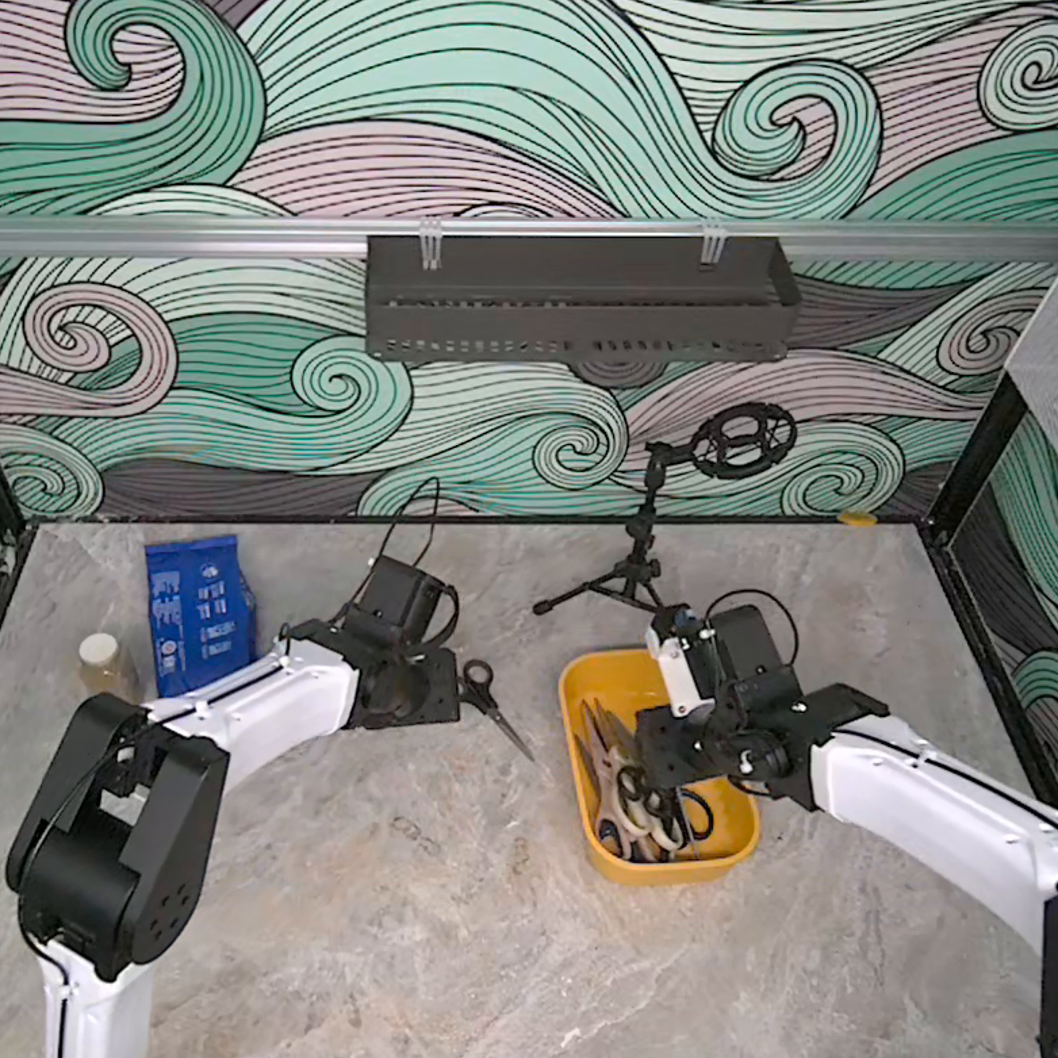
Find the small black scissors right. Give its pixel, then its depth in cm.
(486, 701), 106.1 cm
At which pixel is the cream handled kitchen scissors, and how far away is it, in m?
(602, 766), 0.989 m
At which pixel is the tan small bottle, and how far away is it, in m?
(96, 654), 0.975 m
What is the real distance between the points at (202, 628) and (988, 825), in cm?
78.8
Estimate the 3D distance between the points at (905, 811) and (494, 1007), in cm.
43.1
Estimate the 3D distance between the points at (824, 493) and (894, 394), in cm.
16.2
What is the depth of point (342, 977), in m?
0.873
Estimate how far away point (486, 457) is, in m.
1.213
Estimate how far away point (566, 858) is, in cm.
94.5
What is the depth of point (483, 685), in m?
1.078
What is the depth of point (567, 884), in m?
0.935
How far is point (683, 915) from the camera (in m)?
0.911
